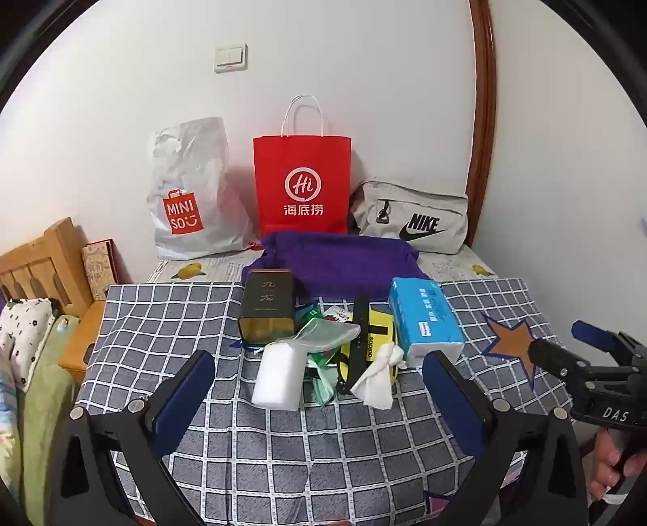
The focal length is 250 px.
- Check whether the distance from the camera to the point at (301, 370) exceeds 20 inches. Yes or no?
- No
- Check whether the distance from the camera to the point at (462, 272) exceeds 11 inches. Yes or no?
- Yes
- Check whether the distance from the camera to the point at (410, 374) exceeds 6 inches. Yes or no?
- Yes
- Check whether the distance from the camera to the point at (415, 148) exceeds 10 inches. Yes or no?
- Yes
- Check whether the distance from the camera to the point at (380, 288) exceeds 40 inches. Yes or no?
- No
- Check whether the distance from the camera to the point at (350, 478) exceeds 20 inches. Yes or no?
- No
